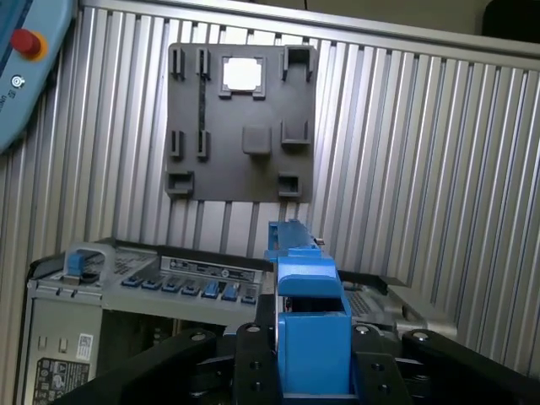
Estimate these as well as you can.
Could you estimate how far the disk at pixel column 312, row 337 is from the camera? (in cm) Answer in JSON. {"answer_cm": 10}
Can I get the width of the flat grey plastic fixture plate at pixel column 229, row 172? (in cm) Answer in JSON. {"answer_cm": 21}
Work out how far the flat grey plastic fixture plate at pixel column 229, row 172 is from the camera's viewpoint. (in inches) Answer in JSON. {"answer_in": 19}
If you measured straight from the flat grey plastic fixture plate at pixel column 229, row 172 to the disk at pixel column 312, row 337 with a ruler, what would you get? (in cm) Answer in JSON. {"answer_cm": 39}
